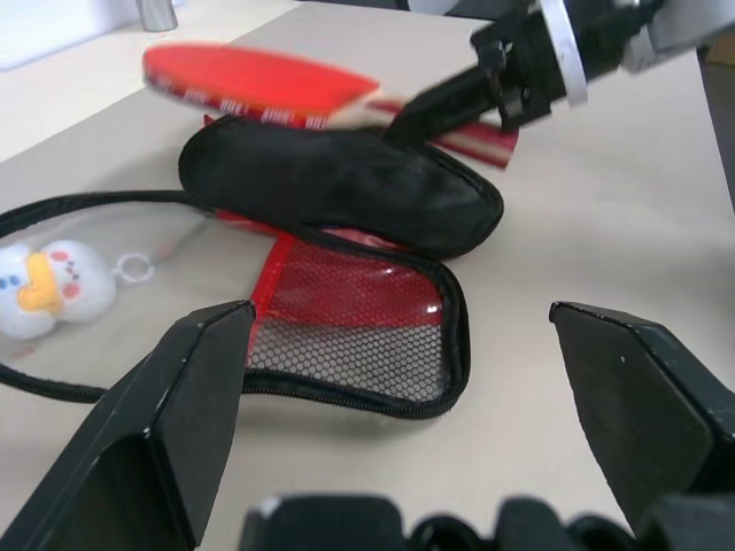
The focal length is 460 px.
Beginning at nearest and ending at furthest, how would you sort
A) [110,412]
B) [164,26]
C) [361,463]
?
[110,412], [361,463], [164,26]

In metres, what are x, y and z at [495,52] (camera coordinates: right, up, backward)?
(0.066, 0.117, -0.232)

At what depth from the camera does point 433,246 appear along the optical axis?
0.290 metres

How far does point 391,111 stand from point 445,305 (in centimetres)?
12.1

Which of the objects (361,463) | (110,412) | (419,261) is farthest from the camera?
(419,261)

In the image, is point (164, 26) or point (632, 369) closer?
point (632, 369)

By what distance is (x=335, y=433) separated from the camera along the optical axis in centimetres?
20.5

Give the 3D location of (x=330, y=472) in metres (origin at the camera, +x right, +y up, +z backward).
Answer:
(-0.016, -0.083, -0.193)

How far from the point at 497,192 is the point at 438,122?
0.302 feet

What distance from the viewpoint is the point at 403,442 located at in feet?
0.671

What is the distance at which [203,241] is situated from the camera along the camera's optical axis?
301 millimetres

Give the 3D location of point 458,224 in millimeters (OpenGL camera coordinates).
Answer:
(62, 36, -307)

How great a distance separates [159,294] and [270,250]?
0.071m

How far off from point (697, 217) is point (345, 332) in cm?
27.7

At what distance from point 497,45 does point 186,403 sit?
235mm

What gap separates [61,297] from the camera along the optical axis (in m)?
0.222

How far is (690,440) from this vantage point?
0.202 ft

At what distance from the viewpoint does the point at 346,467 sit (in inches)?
7.67

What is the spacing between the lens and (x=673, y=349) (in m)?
0.070

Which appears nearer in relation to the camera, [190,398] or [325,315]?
[190,398]

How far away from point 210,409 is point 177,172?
33.6 cm

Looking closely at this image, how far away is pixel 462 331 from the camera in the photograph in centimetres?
24.0
